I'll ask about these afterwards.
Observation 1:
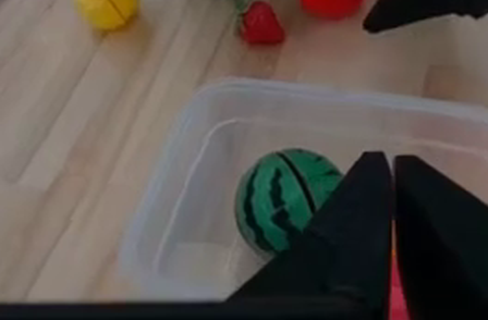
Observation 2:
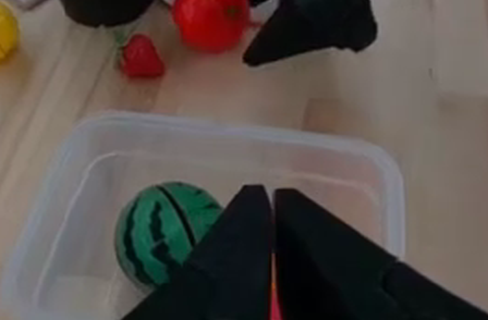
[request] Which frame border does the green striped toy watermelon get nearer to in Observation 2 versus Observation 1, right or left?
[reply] left
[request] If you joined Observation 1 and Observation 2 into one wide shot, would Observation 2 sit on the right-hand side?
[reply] yes
